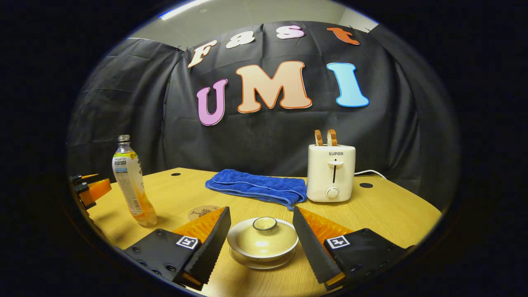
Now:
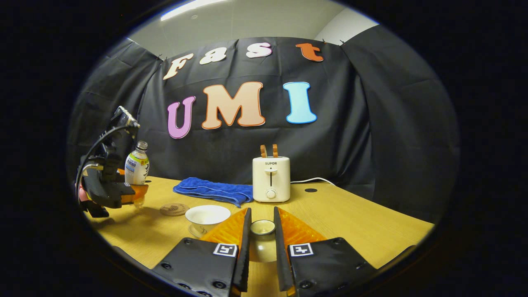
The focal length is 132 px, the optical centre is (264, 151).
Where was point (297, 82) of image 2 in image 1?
[341, 63]
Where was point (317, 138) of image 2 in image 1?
[371, 124]
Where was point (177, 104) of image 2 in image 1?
[207, 89]
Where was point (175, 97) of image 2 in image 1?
[204, 81]
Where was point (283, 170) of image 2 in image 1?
[348, 162]
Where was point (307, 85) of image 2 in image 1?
[352, 66]
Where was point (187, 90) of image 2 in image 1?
[216, 73]
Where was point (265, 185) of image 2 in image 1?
[326, 181]
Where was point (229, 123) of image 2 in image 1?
[270, 105]
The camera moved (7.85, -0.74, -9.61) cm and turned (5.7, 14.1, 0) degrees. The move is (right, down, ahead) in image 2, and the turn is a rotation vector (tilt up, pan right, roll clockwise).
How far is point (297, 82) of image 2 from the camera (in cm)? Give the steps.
Same point in image 1: (341, 63)
Lens distortion: too large to triangulate
Depth: about 72.1 cm
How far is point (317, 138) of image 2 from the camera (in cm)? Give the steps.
Same point in image 1: (371, 124)
Lens distortion: too large to triangulate
Depth: about 65.7 cm
